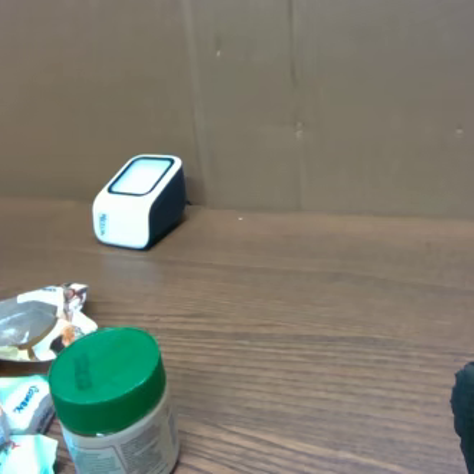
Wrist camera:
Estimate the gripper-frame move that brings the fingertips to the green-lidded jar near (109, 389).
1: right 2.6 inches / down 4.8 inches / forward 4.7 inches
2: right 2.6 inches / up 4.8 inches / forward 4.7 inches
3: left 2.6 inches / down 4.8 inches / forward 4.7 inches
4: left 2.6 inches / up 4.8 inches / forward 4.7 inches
3
